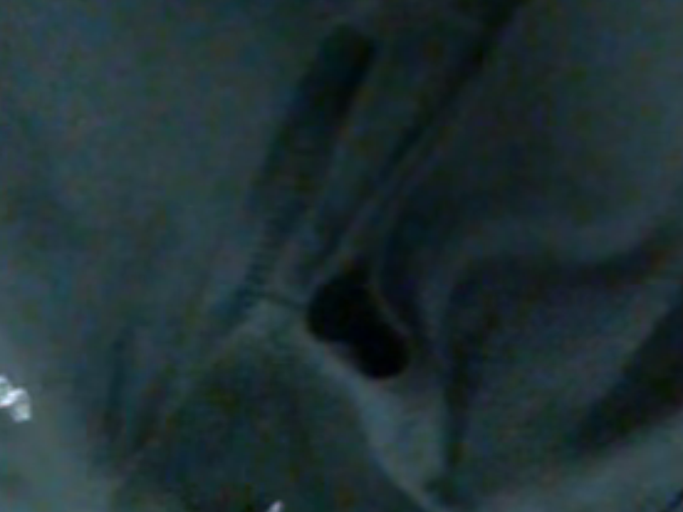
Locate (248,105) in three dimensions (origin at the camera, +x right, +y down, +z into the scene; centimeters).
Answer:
(-1.9, -3.3, 18.0)

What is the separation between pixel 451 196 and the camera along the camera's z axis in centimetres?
16.8

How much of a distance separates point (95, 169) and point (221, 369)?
2.11 inches

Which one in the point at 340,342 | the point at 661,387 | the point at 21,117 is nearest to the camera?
the point at 661,387

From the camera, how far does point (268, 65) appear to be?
0.585 feet

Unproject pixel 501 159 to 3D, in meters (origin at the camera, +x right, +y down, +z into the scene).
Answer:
(0.034, -0.020, 0.165)

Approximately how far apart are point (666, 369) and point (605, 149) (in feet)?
0.154

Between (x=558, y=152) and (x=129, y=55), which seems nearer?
(x=558, y=152)

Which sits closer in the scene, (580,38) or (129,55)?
(580,38)

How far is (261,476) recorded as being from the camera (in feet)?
0.614

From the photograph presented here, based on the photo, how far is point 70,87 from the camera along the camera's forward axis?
19.3cm

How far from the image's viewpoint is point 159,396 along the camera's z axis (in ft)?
0.627

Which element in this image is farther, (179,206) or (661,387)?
(179,206)

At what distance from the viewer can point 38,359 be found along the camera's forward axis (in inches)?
7.63

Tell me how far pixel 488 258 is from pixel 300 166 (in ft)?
0.148

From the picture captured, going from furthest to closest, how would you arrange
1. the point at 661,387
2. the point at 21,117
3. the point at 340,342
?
the point at 21,117 → the point at 340,342 → the point at 661,387

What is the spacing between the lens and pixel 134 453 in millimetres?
193

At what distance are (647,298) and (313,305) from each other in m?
0.071

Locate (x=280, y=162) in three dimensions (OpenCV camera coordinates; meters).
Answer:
(-0.012, -0.020, 0.178)

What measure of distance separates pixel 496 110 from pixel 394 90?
0.072 ft

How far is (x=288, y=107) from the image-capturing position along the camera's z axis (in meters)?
0.177

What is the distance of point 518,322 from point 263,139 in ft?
0.223

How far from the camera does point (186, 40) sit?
184 millimetres
